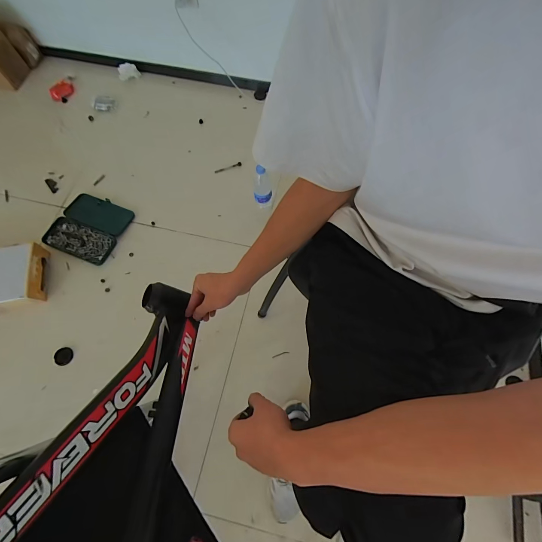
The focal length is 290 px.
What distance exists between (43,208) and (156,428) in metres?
1.043

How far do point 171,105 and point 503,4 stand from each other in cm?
136.9

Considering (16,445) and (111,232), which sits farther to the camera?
(111,232)

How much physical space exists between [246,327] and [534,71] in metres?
0.889

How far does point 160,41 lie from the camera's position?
129.9 centimetres

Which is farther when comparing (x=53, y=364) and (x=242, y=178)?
(x=242, y=178)

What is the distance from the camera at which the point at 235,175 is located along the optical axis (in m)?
1.185

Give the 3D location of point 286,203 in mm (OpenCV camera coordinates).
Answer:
(22, -99, 424)

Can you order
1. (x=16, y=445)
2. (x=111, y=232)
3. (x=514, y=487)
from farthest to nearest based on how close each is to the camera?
(x=111, y=232), (x=16, y=445), (x=514, y=487)

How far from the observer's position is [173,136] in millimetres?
1181

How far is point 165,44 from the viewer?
1315 mm

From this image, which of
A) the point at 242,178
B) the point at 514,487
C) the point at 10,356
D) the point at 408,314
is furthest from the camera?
the point at 242,178

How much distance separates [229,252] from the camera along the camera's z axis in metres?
1.046

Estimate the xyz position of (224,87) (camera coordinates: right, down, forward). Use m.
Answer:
(-0.210, -0.827, 1.302)

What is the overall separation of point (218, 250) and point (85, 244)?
1.540 ft

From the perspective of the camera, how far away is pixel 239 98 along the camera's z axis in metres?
1.295

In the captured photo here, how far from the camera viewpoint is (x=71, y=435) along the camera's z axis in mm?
369

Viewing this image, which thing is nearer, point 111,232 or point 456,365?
point 456,365

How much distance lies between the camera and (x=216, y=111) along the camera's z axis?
4.132ft

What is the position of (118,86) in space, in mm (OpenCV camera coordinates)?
(-669, -813, 1270)

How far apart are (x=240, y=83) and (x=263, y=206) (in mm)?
624

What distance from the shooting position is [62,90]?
1229 mm

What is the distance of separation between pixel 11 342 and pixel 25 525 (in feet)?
2.542
